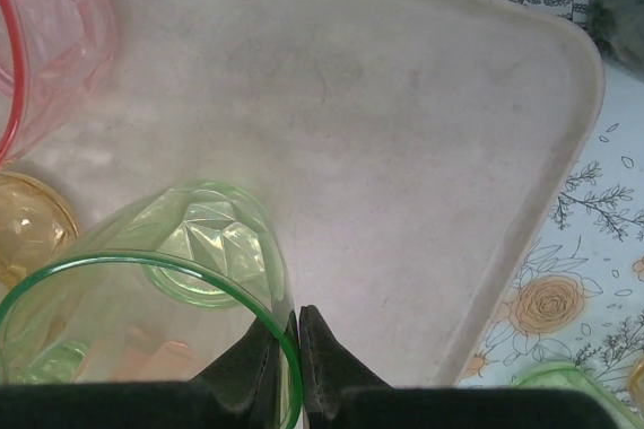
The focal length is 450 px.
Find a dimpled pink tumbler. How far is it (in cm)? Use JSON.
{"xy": [51, 44], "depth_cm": 18.0}
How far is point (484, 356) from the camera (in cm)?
26.0
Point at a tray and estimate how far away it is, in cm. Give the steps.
Position in the image: (407, 128)
Endpoints: (118, 17), (534, 231)
Apparent span = √((534 - 118)² + (231 - 17)²) = 468 px
Actual span ≈ 20.8 cm
Distance from the camera = focal length · actual span / apparent span = 450 · 20.8 / 468 = 20.0 cm
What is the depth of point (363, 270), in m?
0.229
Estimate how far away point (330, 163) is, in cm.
20.3
